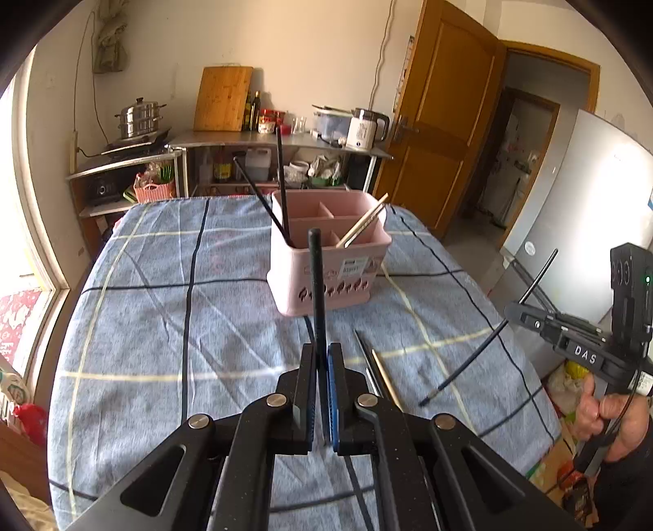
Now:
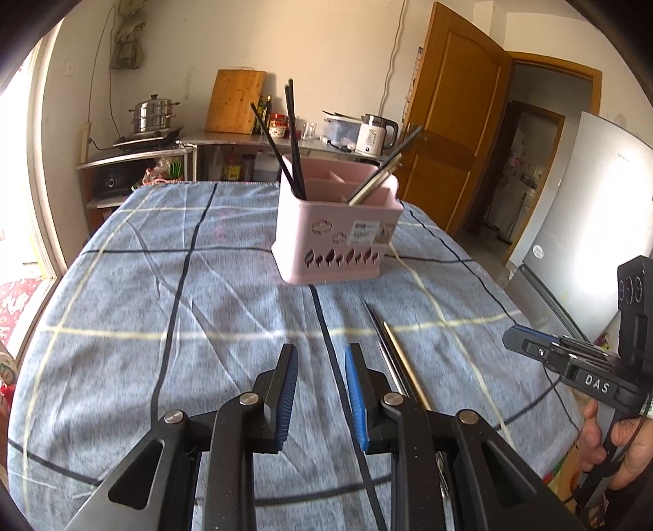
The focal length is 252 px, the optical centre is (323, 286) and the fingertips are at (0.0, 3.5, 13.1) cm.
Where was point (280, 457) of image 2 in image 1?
[288, 475]
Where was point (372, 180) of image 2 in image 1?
[360, 220]
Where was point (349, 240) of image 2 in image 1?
[339, 275]
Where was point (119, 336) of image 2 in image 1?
[139, 380]
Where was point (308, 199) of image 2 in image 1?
[299, 247]
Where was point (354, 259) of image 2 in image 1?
[344, 289]
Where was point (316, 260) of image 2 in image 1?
[309, 295]
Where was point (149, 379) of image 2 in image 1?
[174, 418]
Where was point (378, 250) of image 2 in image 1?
[367, 279]
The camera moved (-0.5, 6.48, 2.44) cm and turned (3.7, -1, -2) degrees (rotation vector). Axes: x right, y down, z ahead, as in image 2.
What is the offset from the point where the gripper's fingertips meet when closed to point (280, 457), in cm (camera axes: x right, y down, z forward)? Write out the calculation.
Match in image 1: (288, 475)
Lens distortion: too large to triangulate
Estimated depth ≈ 15.5 cm
Right of the camera ≈ -3.3 cm
Down from the camera ≈ 12.9 cm
From the fingertips = (right, down, depth) - fingertips = (-3.3, 12.9, 15.5) - (0.0, 3.5, 13.1) = (-3.3, 9.4, 2.4) cm
Would the fingertips close on that exact spot? no
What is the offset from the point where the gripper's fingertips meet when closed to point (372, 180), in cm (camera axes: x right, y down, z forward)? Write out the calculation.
Match in image 1: (360, 220)
Lens distortion: too large to triangulate
Estimated depth ≈ 26.0 cm
Right of the camera ≈ 5.4 cm
Down from the camera ≈ -11.8 cm
From the fingertips = (right, down, depth) - fingertips = (5.4, -11.8, 26.0) - (0.0, 3.5, 13.1) = (5.4, -15.3, 12.9) cm
Would the fingertips close on that exact spot? no
